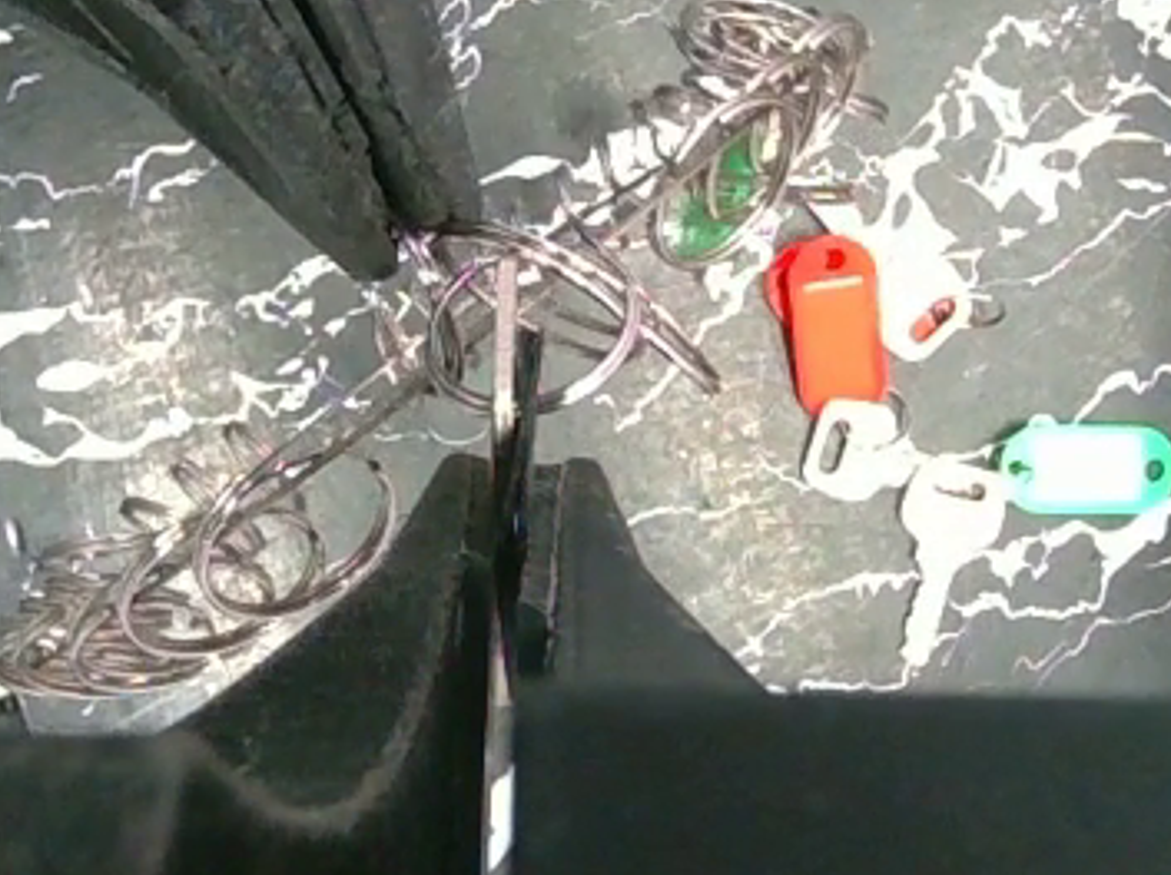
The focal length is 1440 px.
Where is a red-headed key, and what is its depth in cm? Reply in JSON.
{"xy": [827, 283], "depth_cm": 34.8}
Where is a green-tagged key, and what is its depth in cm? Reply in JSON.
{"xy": [1089, 468], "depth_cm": 36.3}
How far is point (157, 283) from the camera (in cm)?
34.1
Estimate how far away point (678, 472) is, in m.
0.357
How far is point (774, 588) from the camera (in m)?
0.361
